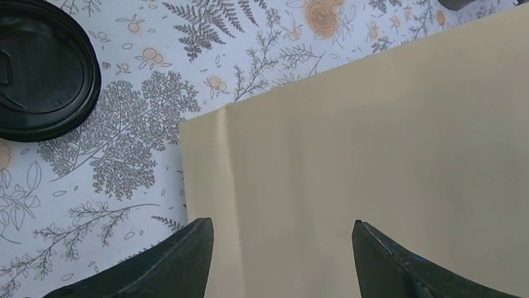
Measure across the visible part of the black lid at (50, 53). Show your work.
True span ≈ 8.8 cm
Edges: (50, 5), (50, 137)
Span in the image = 137 − 5 = 132 px
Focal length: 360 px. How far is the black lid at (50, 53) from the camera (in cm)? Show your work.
Distance = focal length × true span / span in the image = 360 × 8.8 / 132 = 24.0 cm
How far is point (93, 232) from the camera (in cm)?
27.6
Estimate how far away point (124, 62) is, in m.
0.29
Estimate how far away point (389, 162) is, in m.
0.19
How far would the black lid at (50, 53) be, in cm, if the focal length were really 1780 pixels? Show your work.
Distance = focal length × true span / span in the image = 1780 × 8.8 / 132 = 118.7 cm
